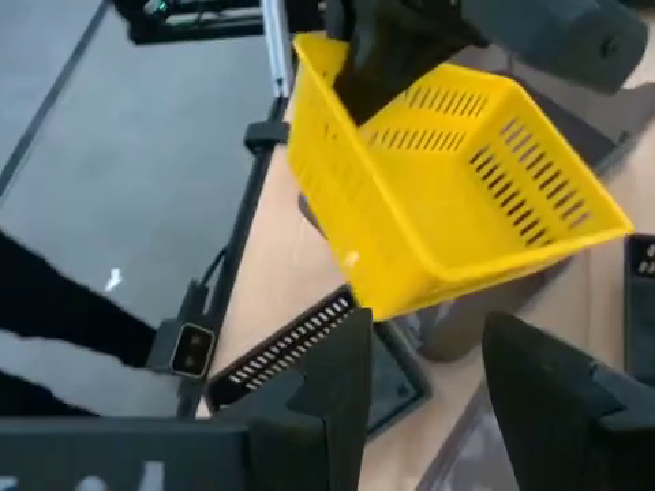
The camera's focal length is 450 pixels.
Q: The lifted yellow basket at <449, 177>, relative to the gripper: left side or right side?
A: Right, that's it.
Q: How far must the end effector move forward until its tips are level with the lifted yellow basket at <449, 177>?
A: I'd say 18 centimetres.
